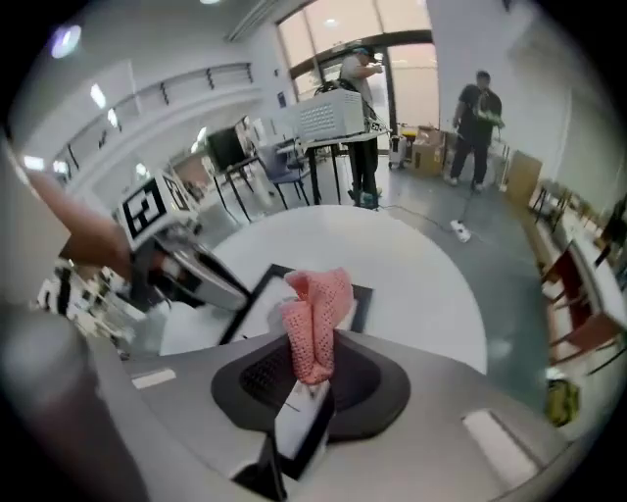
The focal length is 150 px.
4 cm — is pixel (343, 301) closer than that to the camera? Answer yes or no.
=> No
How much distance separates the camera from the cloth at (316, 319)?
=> ~9.0 cm
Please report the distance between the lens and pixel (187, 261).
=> ~13.5 cm
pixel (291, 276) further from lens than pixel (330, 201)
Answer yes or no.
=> No
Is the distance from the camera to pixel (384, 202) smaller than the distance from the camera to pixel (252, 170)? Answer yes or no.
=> Yes
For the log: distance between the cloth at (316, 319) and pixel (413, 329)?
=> ~11.2 cm
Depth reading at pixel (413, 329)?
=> ~12.6 cm
